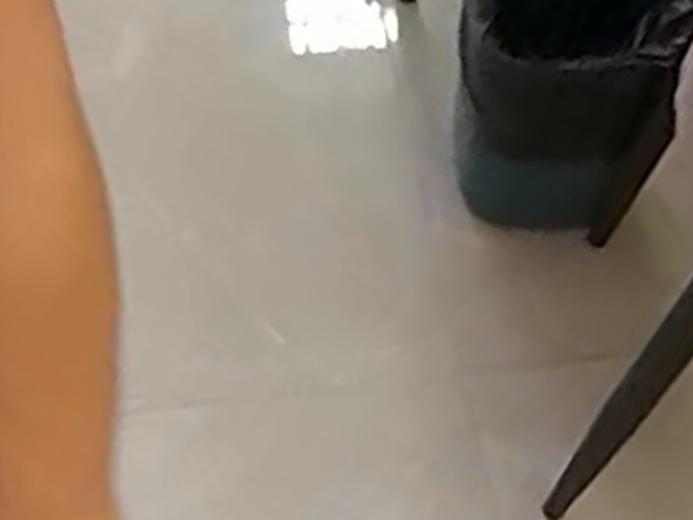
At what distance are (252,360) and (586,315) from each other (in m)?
0.347

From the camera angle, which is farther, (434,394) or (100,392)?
(434,394)

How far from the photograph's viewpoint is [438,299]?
4.232ft

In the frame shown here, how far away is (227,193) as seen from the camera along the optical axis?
1.331 meters

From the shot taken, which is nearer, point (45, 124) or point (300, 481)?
point (45, 124)

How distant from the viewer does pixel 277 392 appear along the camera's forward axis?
123.3cm

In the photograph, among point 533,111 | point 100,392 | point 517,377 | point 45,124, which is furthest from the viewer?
point 517,377

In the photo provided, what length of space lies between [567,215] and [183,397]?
42.5cm

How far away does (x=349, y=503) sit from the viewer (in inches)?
46.16

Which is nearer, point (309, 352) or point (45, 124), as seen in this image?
point (45, 124)

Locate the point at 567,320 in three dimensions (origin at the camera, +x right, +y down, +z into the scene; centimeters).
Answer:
(22.7, 6.2, 125.9)

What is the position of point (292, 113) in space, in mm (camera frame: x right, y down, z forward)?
(-64, -171, 1399)

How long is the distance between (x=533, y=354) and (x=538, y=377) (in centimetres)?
2.6

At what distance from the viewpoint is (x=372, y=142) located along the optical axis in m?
1.373

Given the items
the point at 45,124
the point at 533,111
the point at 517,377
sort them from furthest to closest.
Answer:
the point at 517,377 > the point at 533,111 > the point at 45,124

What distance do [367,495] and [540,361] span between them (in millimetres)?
226

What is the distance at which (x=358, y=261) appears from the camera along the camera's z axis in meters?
1.314

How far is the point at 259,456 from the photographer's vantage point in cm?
119.3

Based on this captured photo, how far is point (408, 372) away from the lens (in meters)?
1.253

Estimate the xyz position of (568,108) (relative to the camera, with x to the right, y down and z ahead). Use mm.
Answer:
(202, -138, 1096)

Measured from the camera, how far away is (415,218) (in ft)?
4.372

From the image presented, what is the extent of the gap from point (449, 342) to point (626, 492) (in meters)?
0.229

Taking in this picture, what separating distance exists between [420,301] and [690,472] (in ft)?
1.038
